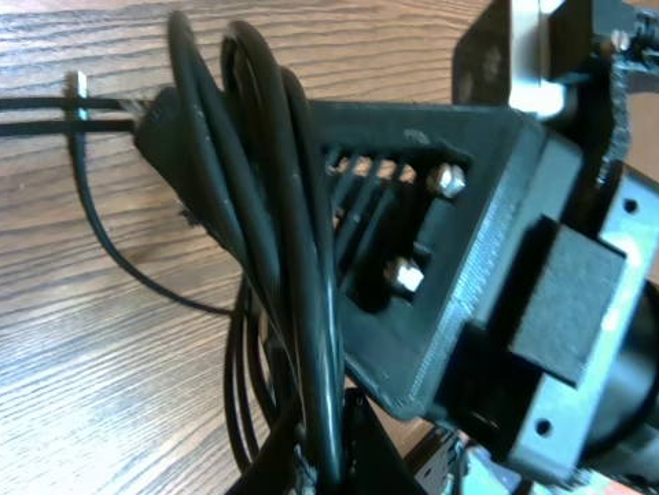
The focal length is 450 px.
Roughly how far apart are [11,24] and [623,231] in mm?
265

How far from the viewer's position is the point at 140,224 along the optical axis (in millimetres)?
269

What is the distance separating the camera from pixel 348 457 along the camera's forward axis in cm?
6.6

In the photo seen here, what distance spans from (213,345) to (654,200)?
0.935 ft

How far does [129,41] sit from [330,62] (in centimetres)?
16.3

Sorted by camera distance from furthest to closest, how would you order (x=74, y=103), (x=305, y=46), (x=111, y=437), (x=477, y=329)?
(x=305, y=46)
(x=111, y=437)
(x=74, y=103)
(x=477, y=329)

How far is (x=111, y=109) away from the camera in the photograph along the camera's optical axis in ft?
0.819

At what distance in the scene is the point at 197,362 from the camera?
0.310m

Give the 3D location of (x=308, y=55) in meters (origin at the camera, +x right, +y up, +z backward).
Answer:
(-0.016, 0.148, -0.346)

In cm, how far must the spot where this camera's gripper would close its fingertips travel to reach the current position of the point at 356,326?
2.0

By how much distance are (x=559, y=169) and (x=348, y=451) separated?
6.8 centimetres

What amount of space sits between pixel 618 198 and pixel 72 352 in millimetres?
269

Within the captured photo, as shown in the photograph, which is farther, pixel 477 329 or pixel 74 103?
pixel 74 103

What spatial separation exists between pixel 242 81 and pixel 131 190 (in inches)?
8.05

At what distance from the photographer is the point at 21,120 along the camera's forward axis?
22.0cm

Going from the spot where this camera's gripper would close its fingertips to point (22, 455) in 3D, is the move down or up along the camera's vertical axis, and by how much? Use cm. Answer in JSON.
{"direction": "down", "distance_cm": 7.8}

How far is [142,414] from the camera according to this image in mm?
286

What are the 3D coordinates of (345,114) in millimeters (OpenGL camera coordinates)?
(3, 28, -93)

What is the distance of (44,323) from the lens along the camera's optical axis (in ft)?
0.786

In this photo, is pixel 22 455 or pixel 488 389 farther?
pixel 22 455

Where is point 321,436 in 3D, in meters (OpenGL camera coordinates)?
(-0.001, -0.028, -0.066)

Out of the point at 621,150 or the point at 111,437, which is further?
the point at 111,437

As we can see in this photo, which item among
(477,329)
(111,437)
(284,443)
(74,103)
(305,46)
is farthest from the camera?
(305,46)

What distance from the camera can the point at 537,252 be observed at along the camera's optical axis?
8.9 centimetres

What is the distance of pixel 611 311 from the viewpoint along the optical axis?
0.084 m

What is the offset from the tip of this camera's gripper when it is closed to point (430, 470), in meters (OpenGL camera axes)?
(0.121, -0.234, -0.436)

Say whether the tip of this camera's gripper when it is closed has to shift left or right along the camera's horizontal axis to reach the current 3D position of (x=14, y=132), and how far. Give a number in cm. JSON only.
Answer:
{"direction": "left", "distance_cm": 15.5}
